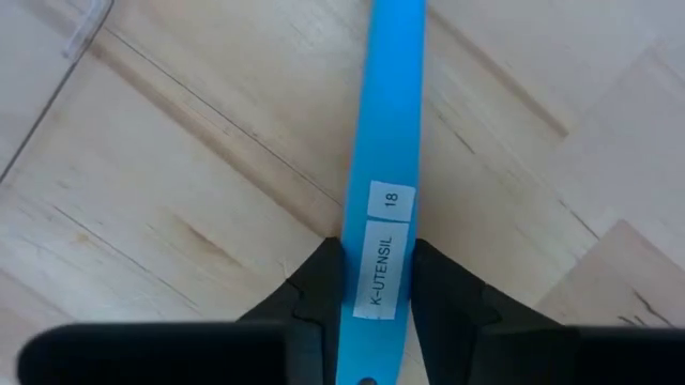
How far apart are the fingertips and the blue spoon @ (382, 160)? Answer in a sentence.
The gap between the jaw tips and the blue spoon @ (382, 160) is about 3.1 centimeters.
